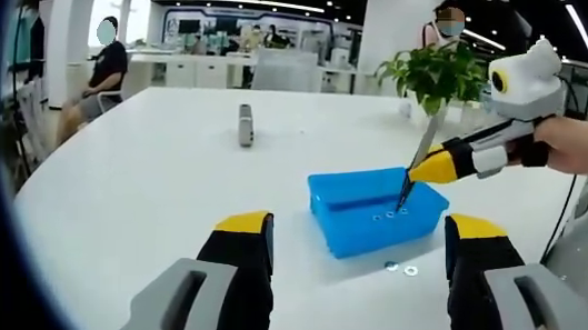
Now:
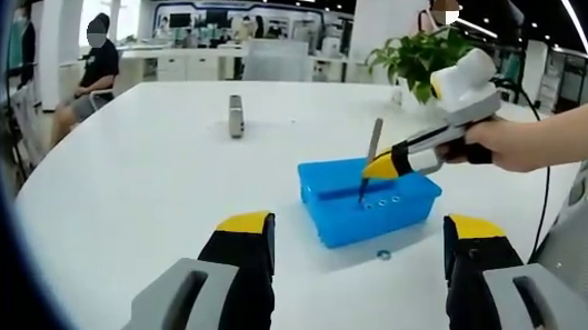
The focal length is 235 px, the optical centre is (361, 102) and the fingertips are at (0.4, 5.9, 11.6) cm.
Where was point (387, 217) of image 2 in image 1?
[395, 228]
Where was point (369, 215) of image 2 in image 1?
[377, 226]
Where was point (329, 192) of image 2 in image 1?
[339, 203]
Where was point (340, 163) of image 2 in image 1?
[350, 175]
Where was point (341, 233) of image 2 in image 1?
[350, 244]
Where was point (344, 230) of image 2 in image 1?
[352, 241]
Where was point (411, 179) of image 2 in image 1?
[419, 191]
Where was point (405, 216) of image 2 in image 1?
[412, 228]
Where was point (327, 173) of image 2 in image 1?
[337, 185]
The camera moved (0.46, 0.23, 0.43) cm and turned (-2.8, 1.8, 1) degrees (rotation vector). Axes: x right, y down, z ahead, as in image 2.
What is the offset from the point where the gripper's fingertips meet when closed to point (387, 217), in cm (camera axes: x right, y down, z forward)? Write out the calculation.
Match in image 1: (395, 228)
Lens distortion: too large to triangulate
Estimated depth ~ 24.9 cm
Right of the camera ~ 3.0 cm
Down from the camera ~ 13.4 cm
From the fingertips = (right, down, depth) - fingertips = (3.0, 13.4, 24.9) - (0.4, 5.9, 11.6) = (2.6, 7.5, 13.3) cm
If I closed now, would that point be between the fingertips? no
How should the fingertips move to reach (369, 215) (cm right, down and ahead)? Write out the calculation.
Match in image 1: (377, 226)
Lens distortion: too large to triangulate
Estimated depth ~ 23.2 cm
Right of the camera ~ 0.9 cm
Down from the camera ~ 12.1 cm
From the fingertips = (right, down, depth) - fingertips = (0.9, 12.1, 23.2) - (0.4, 5.9, 11.6) = (0.5, 6.2, 11.6) cm
If I closed now, would that point be between the fingertips? no
